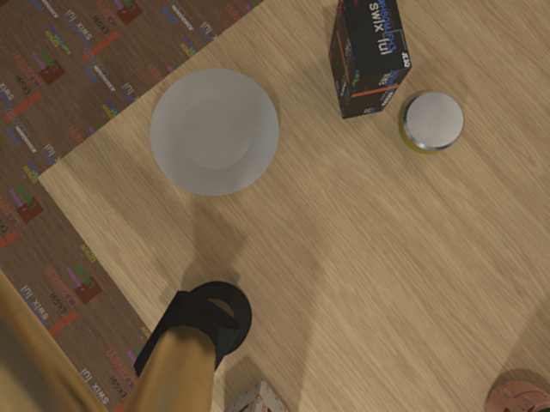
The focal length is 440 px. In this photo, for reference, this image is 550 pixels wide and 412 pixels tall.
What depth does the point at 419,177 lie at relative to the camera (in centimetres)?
63.1

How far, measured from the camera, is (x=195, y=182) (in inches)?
24.90

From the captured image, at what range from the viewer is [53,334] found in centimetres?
150.4

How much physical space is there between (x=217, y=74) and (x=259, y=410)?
18.08 inches

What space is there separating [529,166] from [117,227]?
1.988 feet

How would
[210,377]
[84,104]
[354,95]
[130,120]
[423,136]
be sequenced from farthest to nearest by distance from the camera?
[84,104] → [130,120] → [423,136] → [354,95] → [210,377]

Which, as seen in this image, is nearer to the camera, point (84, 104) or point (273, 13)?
point (273, 13)

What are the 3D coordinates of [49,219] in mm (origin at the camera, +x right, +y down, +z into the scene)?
(-796, 47, 1539)

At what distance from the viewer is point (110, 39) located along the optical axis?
1584mm

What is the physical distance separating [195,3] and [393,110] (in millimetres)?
1205

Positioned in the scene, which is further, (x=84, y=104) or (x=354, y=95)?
(x=84, y=104)

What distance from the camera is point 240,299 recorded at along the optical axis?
593 millimetres

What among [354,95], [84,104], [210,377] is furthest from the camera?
[84,104]

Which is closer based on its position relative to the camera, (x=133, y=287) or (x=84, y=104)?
(x=133, y=287)

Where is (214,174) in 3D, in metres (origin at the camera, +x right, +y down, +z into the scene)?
(-0.089, -0.046, 0.637)

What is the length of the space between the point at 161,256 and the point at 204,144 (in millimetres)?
176

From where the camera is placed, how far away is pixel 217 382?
0.62 metres

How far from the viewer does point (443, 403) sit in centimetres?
60.4

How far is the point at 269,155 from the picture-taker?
2.064 ft

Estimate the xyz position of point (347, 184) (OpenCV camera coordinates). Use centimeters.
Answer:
(10.6, -3.2, 63.5)

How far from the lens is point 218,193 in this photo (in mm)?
627

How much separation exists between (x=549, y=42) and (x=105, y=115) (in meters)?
1.37

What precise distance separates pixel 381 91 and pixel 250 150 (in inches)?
8.02
